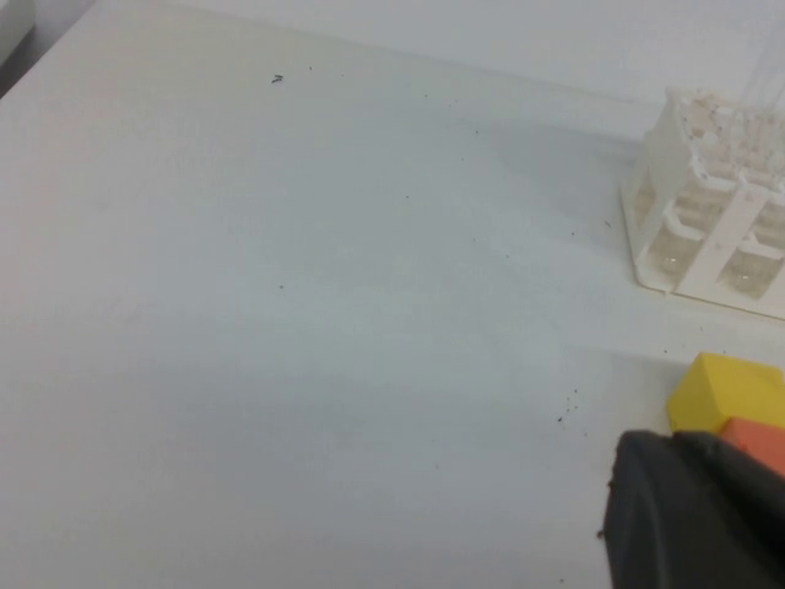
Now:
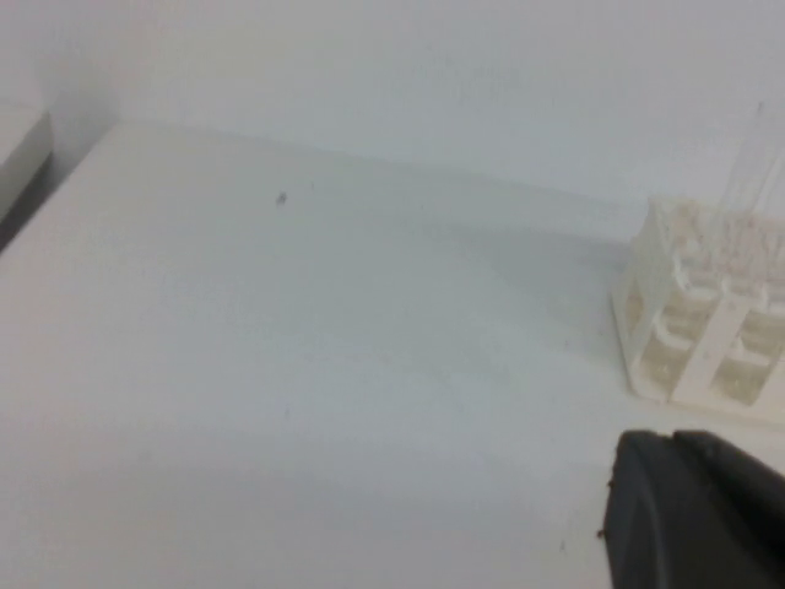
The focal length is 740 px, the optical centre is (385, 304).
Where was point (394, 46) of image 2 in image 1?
out of view
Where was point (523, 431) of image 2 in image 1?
[527, 320]
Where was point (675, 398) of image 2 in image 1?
[681, 290]
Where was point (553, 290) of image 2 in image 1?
[560, 182]
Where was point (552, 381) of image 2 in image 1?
[557, 272]
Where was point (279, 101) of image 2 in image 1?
out of view
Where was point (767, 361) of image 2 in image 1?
[779, 255]
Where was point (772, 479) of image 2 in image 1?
on the gripper
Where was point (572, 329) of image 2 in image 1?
[578, 222]
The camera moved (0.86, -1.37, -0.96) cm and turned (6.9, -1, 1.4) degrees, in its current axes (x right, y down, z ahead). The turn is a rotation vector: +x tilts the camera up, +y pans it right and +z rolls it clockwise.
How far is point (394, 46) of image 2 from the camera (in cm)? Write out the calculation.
In image 1: out of view, so can't triangulate
Depth by eye ≈ 53.8 cm
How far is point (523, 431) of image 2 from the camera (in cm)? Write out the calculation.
In image 1: (527, 320)
Lens distortion: small
With the camera's turn undone = (527, 320) rotated by (-6.9, 1, -1.4) degrees = (543, 406)
Disparity in y = 406 − 431 = -25 px
Pixels from centre = 406 − 304 = 102 px
Depth = (focal length × move down − pixels from centre × move ahead) / disparity = (740 × (-1.37) − 102 × (-0.96)) / (-25) = (-1013.8 − (-97.92)) / (-25) = -915.88 / (-25) = 36.6 cm
